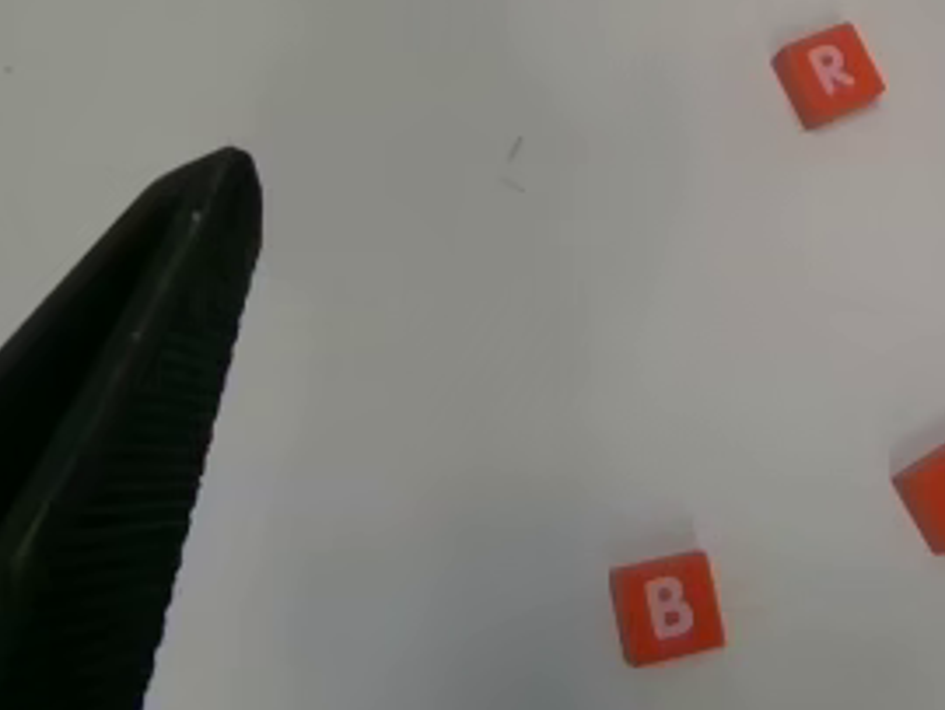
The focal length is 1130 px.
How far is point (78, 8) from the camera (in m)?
0.38
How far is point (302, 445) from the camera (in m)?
0.35
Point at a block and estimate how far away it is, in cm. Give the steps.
Position in the image: (659, 589)
Endpoints: (616, 620), (715, 597)
Span in the image = √((715 − 616)² + (620 − 597)²) = 102 px
True span ≈ 3.1 cm
Distance = focal length × true span ÷ span in the image = 1130 × 3.1 ÷ 102 = 34.3 cm
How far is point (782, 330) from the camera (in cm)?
39.4
